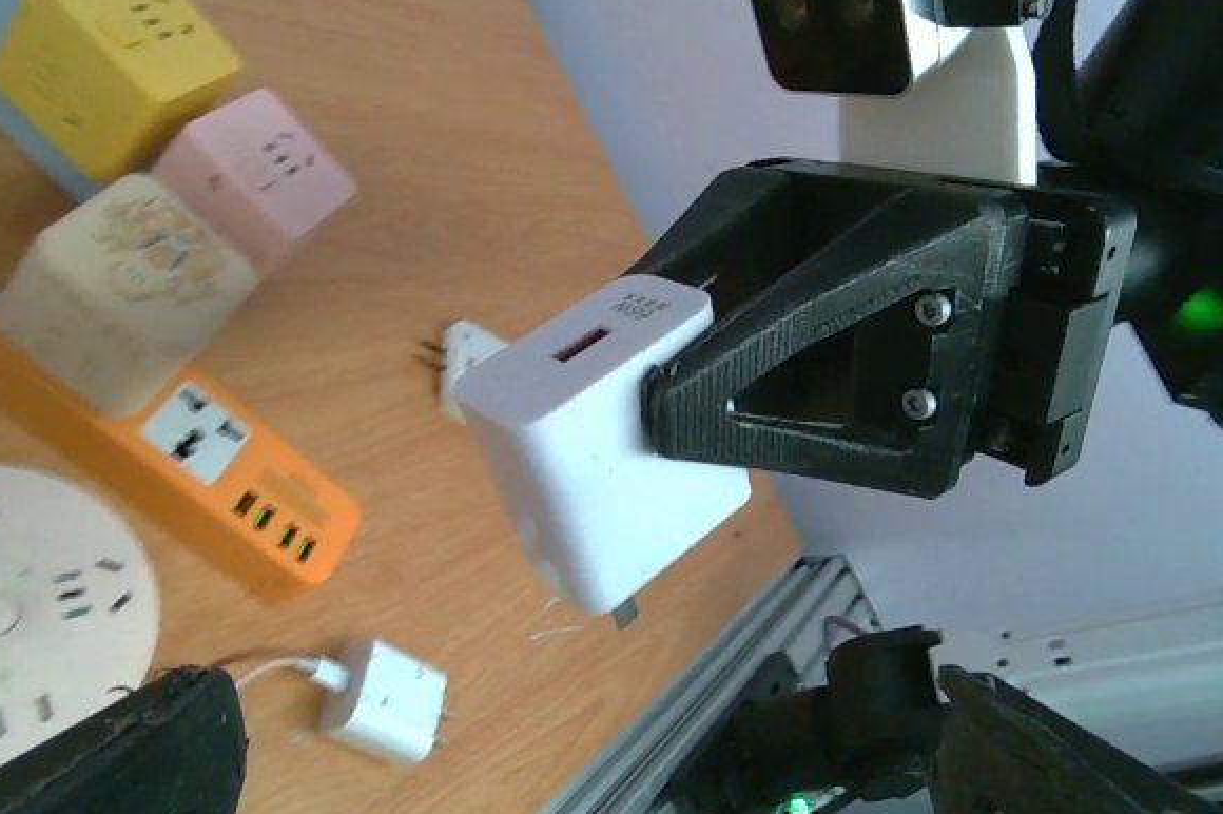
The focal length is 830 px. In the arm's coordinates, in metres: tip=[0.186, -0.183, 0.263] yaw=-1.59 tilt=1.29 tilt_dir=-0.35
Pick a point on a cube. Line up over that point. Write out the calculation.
Cube: pixel (108, 57)
Where the gripper would land: below the picture
Offset right in the picture ~ -0.080 m
Offset up in the picture ~ 0.263 m
Picture right, in the arm's axes = (cos(yaw), sin(yaw)) = (cos(-1.59), sin(-1.59)) = (-0.019, -1.000)
Picture up, in the arm's axes = (-sin(yaw), cos(yaw)) = (1.000, -0.019)
Move = offset right * picture right + offset up * picture up = -0.080 * (-0.019, -1.000) + 0.263 * (1.000, -0.019) = (0.265, 0.075) m
Target = tip + move = (0.186, -0.183) + (0.265, 0.075) = (0.451, -0.108) m
Distance to move = sqrt(0.265**2 + 0.075**2) = 0.275 m
Already lined up (within 0.02 m)? 0.275 >= 0.02, so no
